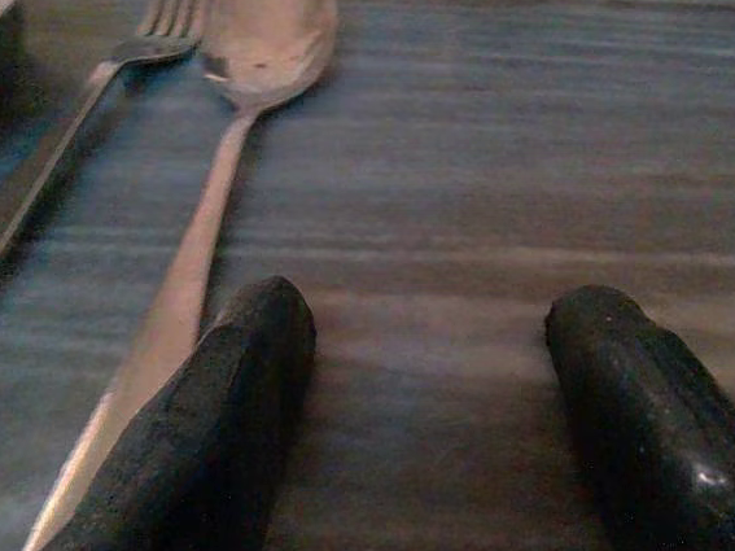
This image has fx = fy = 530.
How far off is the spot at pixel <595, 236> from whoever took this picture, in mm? 113 millimeters
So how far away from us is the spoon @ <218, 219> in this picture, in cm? 12 centimeters
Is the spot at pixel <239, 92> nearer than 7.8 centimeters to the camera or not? no
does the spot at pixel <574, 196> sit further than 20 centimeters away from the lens no
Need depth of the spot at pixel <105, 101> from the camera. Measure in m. 0.15 meters
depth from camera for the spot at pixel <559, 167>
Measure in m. 0.13 meters
